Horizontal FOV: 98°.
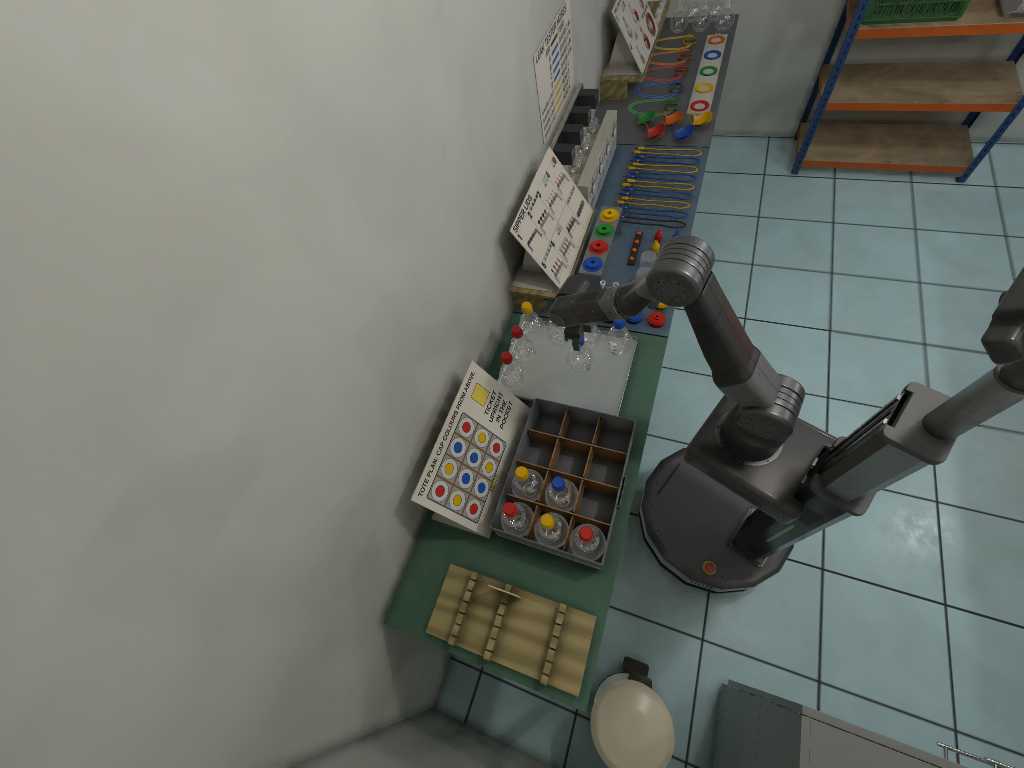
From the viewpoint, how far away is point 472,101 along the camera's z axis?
111.5 centimetres

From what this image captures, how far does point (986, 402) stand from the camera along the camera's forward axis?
0.644m

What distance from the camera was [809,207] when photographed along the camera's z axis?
2.694 metres

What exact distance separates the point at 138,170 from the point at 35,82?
0.097m

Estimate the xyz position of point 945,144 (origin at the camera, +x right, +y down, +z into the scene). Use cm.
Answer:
(257.1, -142.0, 261.5)

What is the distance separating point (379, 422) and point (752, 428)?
868mm

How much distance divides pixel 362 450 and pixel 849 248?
9.377ft

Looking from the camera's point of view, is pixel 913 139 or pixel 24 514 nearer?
pixel 24 514

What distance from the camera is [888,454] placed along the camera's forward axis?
79.4 centimetres

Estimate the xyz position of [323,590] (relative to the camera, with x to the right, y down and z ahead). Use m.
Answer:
(-0.408, 0.446, 0.954)

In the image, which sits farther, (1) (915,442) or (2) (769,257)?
(2) (769,257)

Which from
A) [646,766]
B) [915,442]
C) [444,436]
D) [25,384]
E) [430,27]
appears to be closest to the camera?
[25,384]

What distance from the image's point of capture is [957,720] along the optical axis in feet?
4.897

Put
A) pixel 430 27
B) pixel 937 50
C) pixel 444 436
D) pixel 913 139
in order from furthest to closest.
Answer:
pixel 913 139, pixel 937 50, pixel 444 436, pixel 430 27

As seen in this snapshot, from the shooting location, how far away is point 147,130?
489 mm

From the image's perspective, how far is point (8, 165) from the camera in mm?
397

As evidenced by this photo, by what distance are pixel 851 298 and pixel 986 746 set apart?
188.7 cm

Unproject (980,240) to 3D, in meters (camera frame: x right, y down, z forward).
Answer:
(2.520, -0.772, 2.373)

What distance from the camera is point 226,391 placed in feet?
2.109

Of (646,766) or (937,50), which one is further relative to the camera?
(937,50)

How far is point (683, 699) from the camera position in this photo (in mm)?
1650

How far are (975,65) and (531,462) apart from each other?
3.314 m

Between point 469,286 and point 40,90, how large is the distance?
95.8 cm
